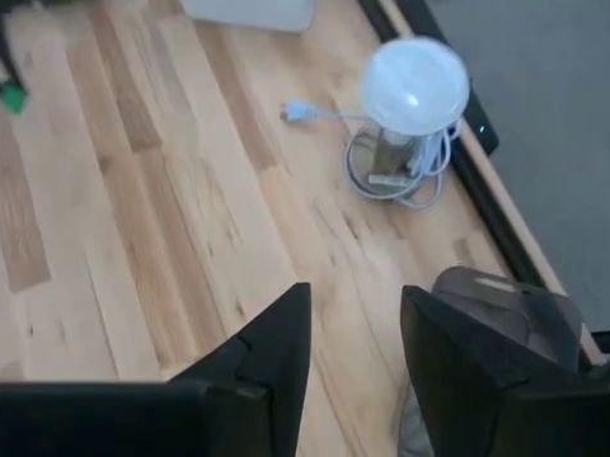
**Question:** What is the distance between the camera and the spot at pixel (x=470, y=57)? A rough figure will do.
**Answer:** 1.58 meters.

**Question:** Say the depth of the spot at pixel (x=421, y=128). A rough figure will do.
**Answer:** 0.34 meters.

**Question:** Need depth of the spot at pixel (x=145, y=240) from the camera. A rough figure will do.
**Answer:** 0.49 meters.

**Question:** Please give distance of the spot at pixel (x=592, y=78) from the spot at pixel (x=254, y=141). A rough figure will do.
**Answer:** 1.60 meters.

